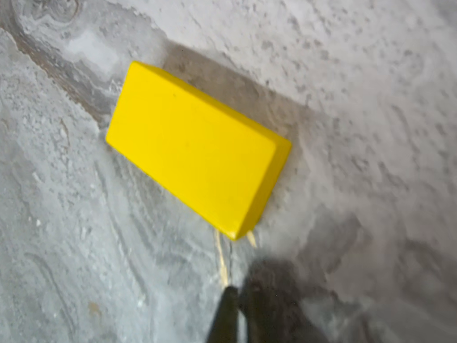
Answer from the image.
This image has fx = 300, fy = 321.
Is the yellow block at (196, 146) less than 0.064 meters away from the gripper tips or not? yes
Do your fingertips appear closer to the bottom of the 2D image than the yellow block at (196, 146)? yes
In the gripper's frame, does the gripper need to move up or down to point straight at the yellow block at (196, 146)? up
